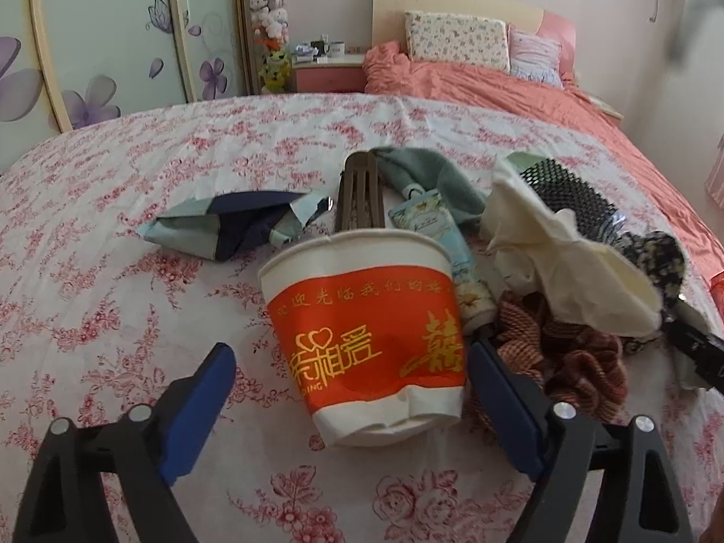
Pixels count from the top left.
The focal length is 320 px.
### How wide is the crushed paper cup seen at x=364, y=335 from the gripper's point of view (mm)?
Around 73 millimeters, I'd say.

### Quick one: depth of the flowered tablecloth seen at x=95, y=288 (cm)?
Its depth is about 16.7 centimeters.

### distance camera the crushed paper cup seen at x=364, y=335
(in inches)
The depth is 4.7 inches.

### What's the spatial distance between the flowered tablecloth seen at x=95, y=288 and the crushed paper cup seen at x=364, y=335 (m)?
It's about 0.188 meters.

